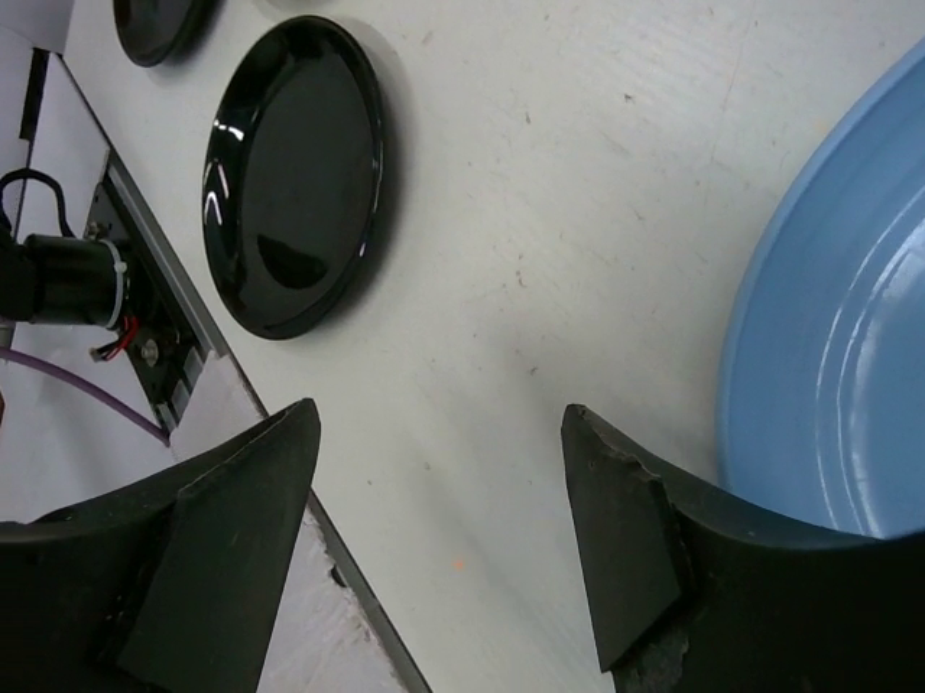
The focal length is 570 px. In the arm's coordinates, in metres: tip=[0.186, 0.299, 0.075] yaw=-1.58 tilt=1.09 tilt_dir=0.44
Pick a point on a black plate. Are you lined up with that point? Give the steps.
Black plate: at (294, 159)
Going straight down, the gripper lands at: (554, 409)
Gap right in the image ≈ -0.142 m
Gap up in the image ≈ 0.119 m
Image right, in the arm's axes = (cos(yaw), sin(yaw)) = (cos(-1.58), sin(-1.58)) = (-0.009, -1.000)
Image up, in the arm's axes = (-sin(yaw), cos(yaw)) = (1.000, -0.009)
Move = gap right × image right + gap up × image up = -0.142 × (-0.009, -1.000) + 0.119 × (1.000, -0.009) = (0.120, 0.141) m
New position = tip + move = (0.186, 0.299) + (0.120, 0.141) = (0.306, 0.440) m
Length of the move = √(0.120² + 0.141²) = 0.185 m
Lined up (within 0.02 m)? 0.185 ≥ 0.02, so no
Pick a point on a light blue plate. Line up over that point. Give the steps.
Light blue plate: at (820, 407)
Going straight down, the gripper lands at: (554, 409)
Gap right in the image ≈ 0.080 m
Gap up in the image ≈ 0.004 m
Image right, in the arm's axes = (cos(yaw), sin(yaw)) = (cos(-1.58), sin(-1.58)) = (-0.009, -1.000)
Image up, in the arm's axes = (-sin(yaw), cos(yaw)) = (1.000, -0.009)
Move = gap right × image right + gap up × image up = 0.080 × (-0.009, -1.000) + 0.004 × (1.000, -0.009) = (0.003, -0.080) m
New position = tip + move = (0.186, 0.299) + (0.003, -0.080) = (0.189, 0.219) m
Length of the move = √(0.003² + (-0.080)²) = 0.080 m
Lined up to begin with (within 0.02 m)? 0.080 ≥ 0.02, so no
